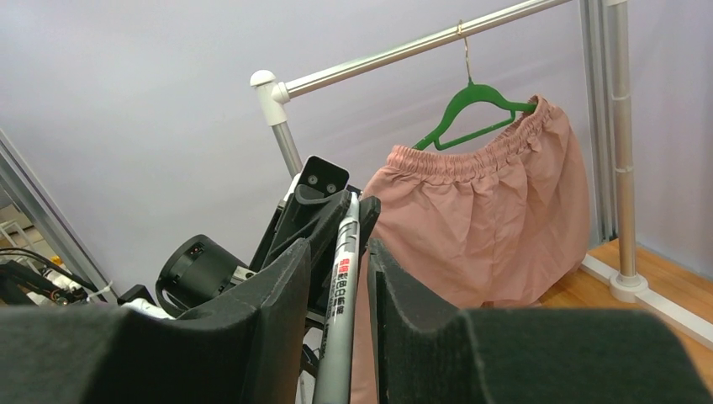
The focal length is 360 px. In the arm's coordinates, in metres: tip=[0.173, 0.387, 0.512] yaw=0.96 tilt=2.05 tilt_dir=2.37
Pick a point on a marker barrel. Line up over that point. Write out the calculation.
Marker barrel: pixel (344, 278)
Going straight down, the gripper lands at: (340, 252)
Gap right in the picture ≈ 0.001 m
Gap up in the picture ≈ -0.016 m
Picture right, in the arm's axes = (cos(yaw), sin(yaw)) = (cos(0.96), sin(0.96)) = (0.574, 0.819)
Picture up, in the arm's axes = (-sin(yaw), cos(yaw)) = (-0.819, 0.574)
Move = gap right * picture right + gap up * picture up = 0.001 * (0.574, 0.819) + (-0.016) * (-0.819, 0.574) = (0.014, -0.008) m
New position = tip + move = (0.173, 0.387) + (0.014, -0.008) = (0.187, 0.379) m
Distance to move = sqrt(0.014^2 + (-0.008)^2) = 0.016 m
Lined up already (within 0.02 m)? 0.016 < 0.02, so yes
